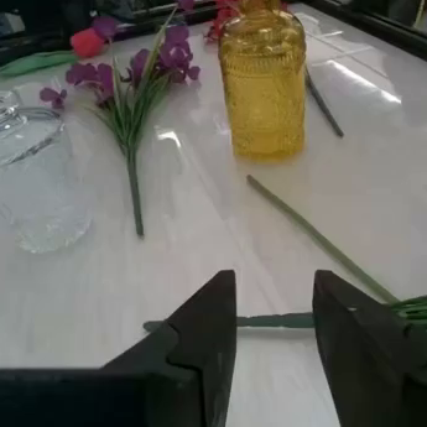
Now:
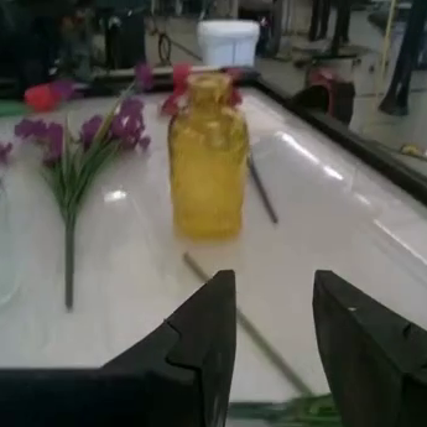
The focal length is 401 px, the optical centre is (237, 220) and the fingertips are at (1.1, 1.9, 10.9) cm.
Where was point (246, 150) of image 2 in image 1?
[303, 58]
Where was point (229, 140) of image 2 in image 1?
[284, 46]
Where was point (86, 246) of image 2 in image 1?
[148, 181]
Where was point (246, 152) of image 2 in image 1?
[304, 61]
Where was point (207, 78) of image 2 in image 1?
out of view
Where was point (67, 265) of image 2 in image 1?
[133, 198]
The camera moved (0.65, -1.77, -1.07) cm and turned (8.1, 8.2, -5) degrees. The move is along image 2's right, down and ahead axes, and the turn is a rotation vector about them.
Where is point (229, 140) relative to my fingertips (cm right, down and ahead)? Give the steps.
In image 1: (284, 46)
Lens distortion: small
Without the rotation = (284, 46) rotated by (-8.1, -8.2, 5) degrees = (237, 113)
Parallax in y = 113 - 140 = -27 px
Pixels from centre = 113 - 220 = -107 px
Depth = (focal length * move down - pixels from centre * move ahead) / parallax = (401 * (-1.77) - (-107) * (-1.07)) / (-27) = (-709.77 - 114.49) / (-27) = -824.26 / (-27) = 30.5 cm
Right of the camera = (x - centre x) * depth / focal length = (229 - 237) * 30.5 / 401 = -0.6 cm
Down from the camera = (y - centre y) * depth / focal length = (140 - 220) * 30.5 / 401 = -6.1 cm
Offset = (right, down, depth) - fingertips = (-0.6, -6.1, 30.5) - (1.1, 1.9, 10.9) = (-1.7, -8.0, 19.6) cm
Between the fingers? no
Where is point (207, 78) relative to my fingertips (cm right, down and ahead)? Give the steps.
In image 1: out of view, so can't triangulate
Depth by eye ≈ 29.7 cm
Right of the camera = (x - centre x) * depth / focal length = (207 - 237) * 29.7 / 401 = -2.2 cm
Down from the camera = (y - centre y) * depth / focal length = (78 - 220) * 29.7 / 401 = -10.5 cm
Offset = (right, down, depth) - fingertips = (-2.2, -10.5, 29.7) - (1.1, 1.9, 10.9) = (-3.3, -12.4, 18.8) cm
Between the fingers? no
